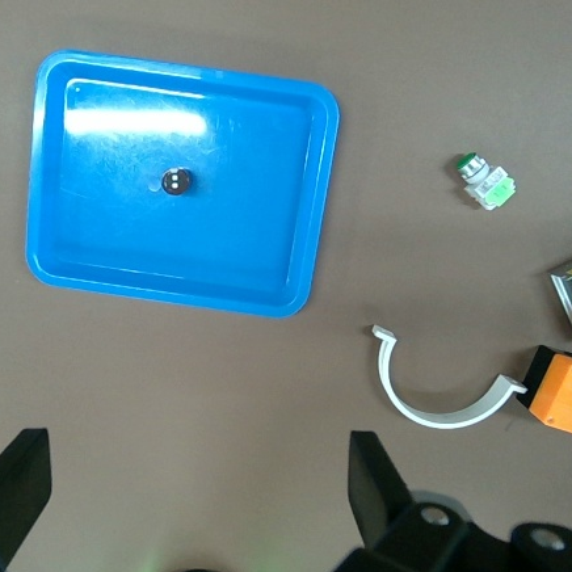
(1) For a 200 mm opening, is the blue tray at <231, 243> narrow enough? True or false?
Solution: false
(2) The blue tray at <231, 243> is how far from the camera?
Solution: 60.6 cm or so.
